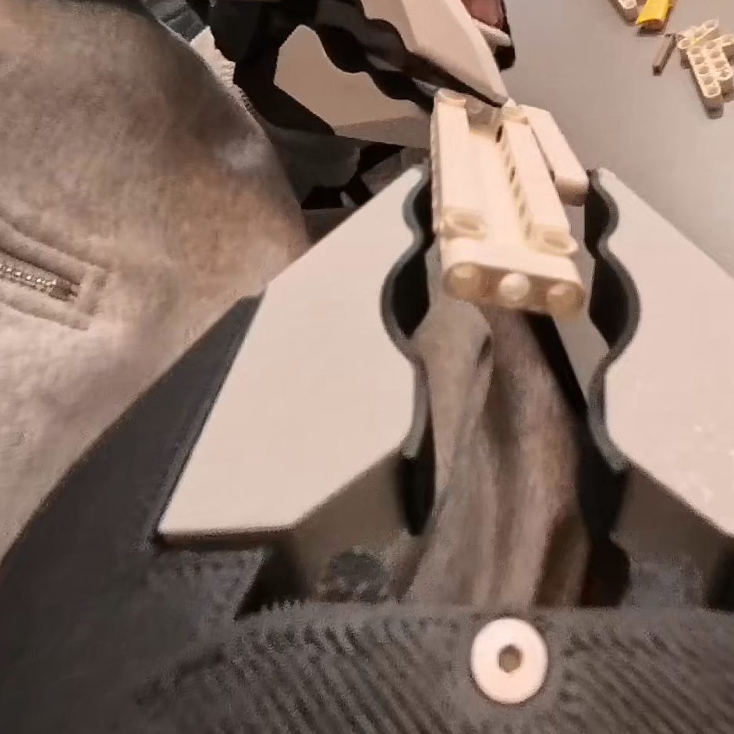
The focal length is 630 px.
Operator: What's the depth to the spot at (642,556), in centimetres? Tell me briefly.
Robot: The camera sees the spot at (642,556) at a depth of 7.6 centimetres.
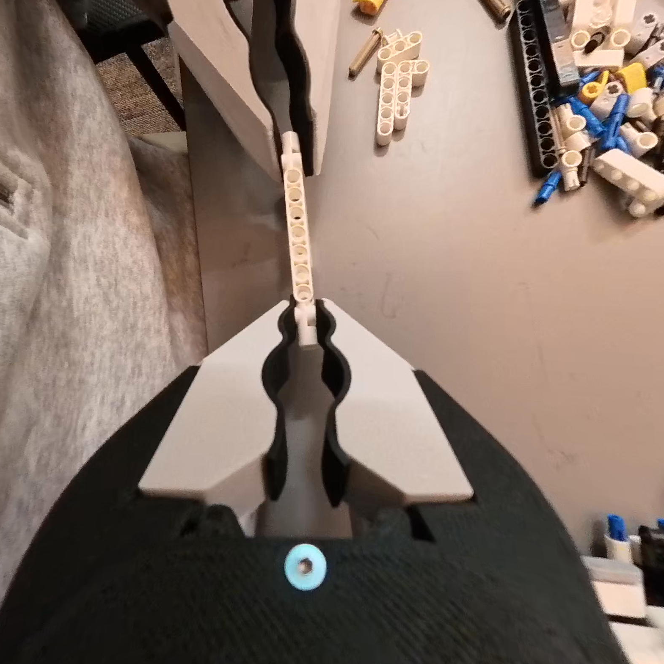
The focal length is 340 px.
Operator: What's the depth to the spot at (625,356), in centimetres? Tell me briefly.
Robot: The camera sees the spot at (625,356) at a depth of 15.6 centimetres.
